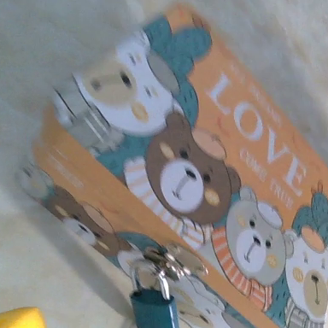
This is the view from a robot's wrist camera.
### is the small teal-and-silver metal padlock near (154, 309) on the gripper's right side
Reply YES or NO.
NO.

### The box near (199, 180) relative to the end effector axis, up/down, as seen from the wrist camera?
Up by 0.5 inches.

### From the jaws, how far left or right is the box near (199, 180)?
Right by 0.2 inches.

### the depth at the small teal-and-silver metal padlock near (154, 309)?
~6.9 inches.

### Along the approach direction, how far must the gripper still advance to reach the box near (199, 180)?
~3.0 inches.

